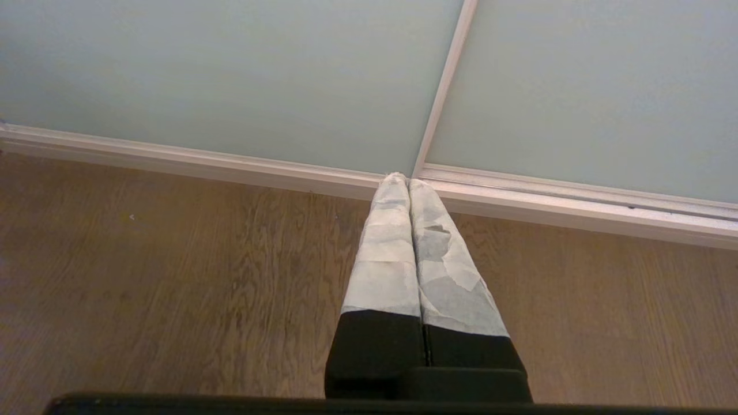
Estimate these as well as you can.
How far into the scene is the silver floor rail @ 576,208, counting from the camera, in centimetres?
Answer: Approximately 70.8 cm
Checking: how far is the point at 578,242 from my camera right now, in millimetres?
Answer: Approximately 768 mm
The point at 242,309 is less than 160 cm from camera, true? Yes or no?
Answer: Yes
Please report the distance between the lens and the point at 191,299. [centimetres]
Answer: Approximately 66.5 cm
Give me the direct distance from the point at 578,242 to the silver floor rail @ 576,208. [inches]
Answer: Approximately 4.0 in
